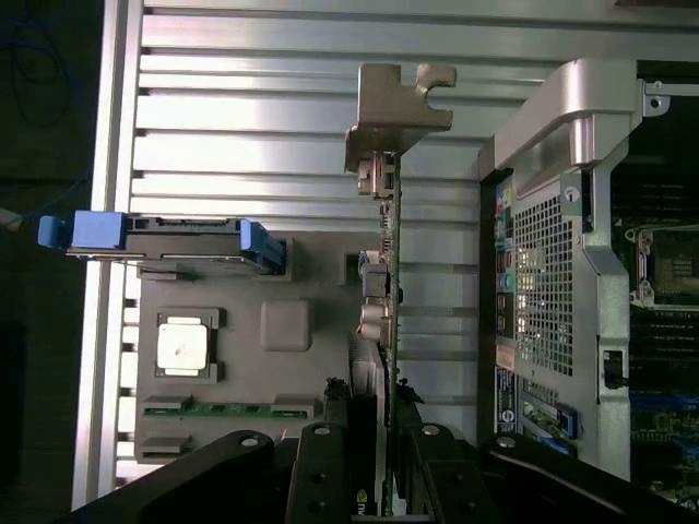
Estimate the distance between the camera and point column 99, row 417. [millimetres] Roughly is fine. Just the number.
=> 386
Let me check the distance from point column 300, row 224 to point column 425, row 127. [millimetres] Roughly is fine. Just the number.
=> 290
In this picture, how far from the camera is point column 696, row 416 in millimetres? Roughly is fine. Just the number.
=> 368
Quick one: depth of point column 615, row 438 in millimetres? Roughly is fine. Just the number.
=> 219
